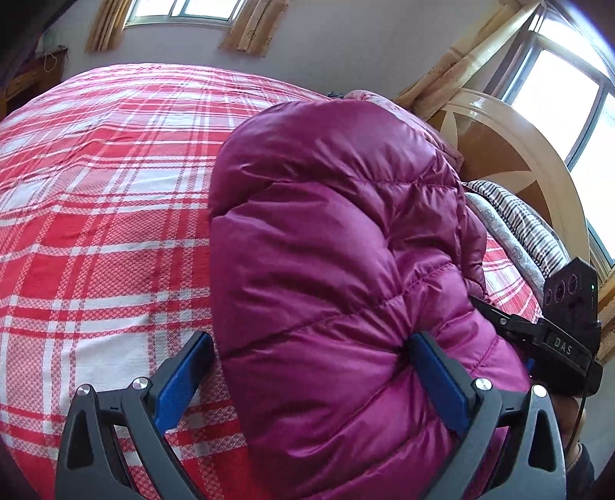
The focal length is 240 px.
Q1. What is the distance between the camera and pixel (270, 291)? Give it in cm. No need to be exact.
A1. 9 cm

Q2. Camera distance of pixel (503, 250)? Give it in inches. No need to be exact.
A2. 21 in

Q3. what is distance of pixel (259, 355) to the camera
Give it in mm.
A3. 87 mm

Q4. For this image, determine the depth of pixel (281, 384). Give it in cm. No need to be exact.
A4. 8 cm

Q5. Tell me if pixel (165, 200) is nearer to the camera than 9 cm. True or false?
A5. false

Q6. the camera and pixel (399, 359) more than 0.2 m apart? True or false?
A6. false

